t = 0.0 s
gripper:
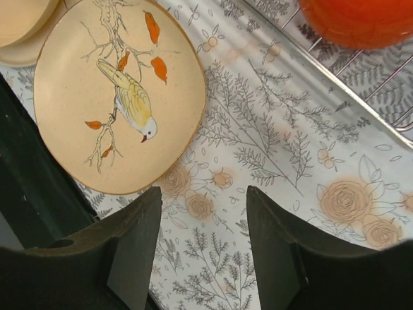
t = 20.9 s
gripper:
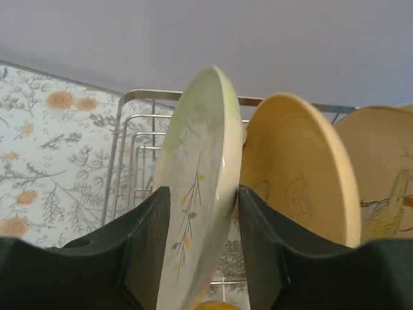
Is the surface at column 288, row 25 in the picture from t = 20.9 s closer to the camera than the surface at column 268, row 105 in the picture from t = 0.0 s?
no
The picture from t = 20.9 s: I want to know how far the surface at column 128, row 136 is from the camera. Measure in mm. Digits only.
408
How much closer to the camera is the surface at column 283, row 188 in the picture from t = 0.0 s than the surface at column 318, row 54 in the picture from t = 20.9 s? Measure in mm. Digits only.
94
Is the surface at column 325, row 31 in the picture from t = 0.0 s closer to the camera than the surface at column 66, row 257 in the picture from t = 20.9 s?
no
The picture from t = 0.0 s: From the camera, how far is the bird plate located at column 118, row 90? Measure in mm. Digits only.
298
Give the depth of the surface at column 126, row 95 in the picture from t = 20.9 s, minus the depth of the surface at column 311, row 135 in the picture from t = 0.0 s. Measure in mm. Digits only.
48
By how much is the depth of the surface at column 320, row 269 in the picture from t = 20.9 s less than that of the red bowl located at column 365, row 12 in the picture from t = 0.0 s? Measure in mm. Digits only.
136
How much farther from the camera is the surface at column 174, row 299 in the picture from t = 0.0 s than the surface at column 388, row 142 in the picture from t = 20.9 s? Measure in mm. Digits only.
49
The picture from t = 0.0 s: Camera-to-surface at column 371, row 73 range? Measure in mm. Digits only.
235
